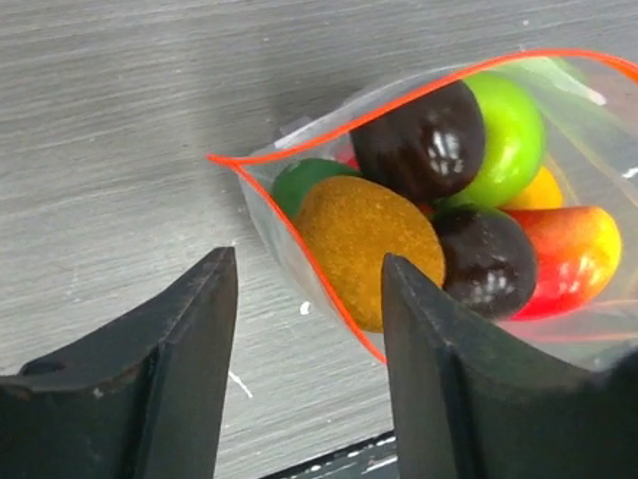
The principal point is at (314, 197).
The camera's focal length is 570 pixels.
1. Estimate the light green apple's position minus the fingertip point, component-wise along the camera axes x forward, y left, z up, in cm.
(13.8, -10.4, 5.2)
